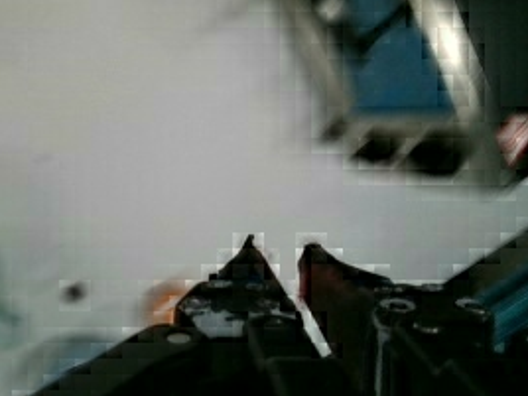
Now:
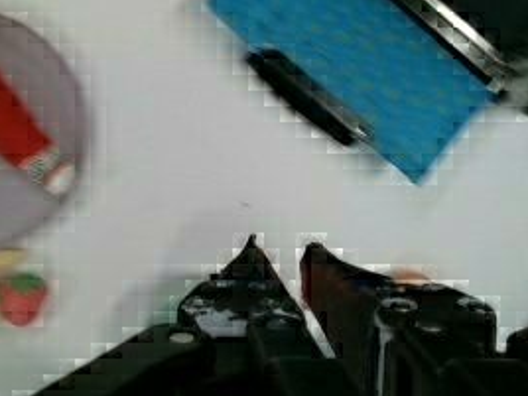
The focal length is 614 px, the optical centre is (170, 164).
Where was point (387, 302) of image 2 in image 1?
on the gripper
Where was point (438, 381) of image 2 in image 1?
on the gripper
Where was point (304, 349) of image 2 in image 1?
on the gripper
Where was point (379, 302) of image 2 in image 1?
on the gripper
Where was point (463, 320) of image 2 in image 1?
on the gripper
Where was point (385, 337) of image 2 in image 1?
on the gripper
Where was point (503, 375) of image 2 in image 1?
on the gripper
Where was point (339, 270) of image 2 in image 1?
on the gripper
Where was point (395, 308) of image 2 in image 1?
on the gripper
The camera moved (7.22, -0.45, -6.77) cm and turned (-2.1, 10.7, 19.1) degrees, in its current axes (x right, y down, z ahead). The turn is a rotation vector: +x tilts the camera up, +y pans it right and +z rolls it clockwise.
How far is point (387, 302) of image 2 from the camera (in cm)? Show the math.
Same point in image 1: it moves with the camera, so can't triangulate
Depth ≈ 12.8 cm
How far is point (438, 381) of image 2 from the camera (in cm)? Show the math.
Same point in image 1: it moves with the camera, so can't triangulate
Depth ≈ 9.3 cm
